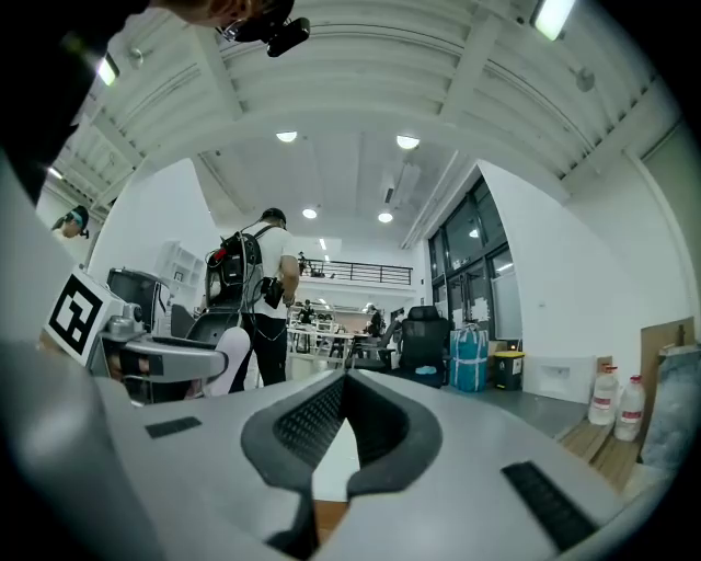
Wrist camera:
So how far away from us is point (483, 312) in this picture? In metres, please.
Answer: 2.944 metres.
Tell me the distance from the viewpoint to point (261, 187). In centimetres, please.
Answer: 470.6 centimetres.
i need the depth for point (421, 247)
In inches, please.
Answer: 229.6 inches.
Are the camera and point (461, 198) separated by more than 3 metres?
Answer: Yes.
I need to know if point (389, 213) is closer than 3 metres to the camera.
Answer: No.
